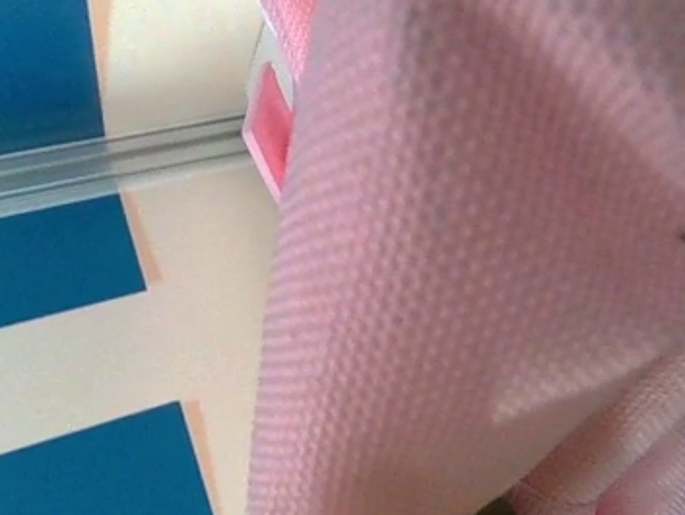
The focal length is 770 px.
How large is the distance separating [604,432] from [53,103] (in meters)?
0.63

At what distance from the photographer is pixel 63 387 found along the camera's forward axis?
0.70 m

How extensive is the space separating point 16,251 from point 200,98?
0.716 feet

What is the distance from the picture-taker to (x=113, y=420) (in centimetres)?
70.6

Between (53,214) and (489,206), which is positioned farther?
(53,214)

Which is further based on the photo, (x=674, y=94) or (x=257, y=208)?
(x=257, y=208)

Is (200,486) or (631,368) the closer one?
(631,368)

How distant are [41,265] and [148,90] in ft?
0.64

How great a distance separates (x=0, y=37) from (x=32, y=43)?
22 mm

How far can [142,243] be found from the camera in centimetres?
75.0

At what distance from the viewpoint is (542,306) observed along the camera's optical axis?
0.06 meters

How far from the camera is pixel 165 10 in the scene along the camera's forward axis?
0.56 metres

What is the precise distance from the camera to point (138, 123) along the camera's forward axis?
2.382 feet

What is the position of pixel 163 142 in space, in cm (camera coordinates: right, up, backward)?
(-17.0, 10.9, -76.2)

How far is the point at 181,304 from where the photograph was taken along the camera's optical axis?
74.4 centimetres

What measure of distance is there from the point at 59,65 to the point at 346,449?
0.59 m

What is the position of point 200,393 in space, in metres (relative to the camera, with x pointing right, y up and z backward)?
(-0.132, -0.129, -0.729)

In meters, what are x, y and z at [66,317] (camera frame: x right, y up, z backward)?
(-0.250, -0.056, -0.718)

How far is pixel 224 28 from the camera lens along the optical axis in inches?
23.93

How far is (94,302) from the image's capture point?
72.7 cm

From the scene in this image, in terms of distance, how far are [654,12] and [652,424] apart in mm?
46
